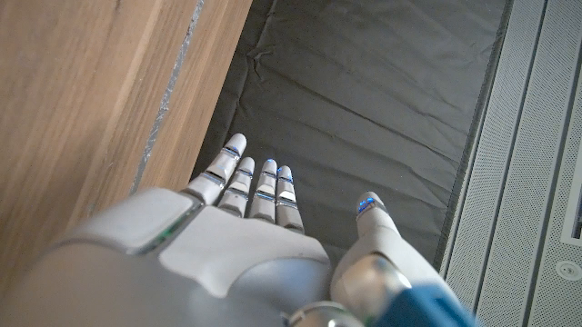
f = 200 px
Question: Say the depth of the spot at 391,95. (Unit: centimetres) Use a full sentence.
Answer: The spot at 391,95 is at a depth of 64.7 centimetres.

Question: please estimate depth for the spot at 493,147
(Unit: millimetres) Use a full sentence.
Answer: The spot at 493,147 appears at a camera distance of 1334 millimetres.

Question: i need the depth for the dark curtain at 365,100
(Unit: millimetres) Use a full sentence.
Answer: The dark curtain at 365,100 is at a depth of 626 millimetres.

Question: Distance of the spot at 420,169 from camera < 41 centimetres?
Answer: no

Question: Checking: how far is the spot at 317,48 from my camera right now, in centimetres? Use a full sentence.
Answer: In this image, the depth of the spot at 317,48 is roughly 59.4 centimetres.

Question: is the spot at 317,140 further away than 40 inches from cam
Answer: no

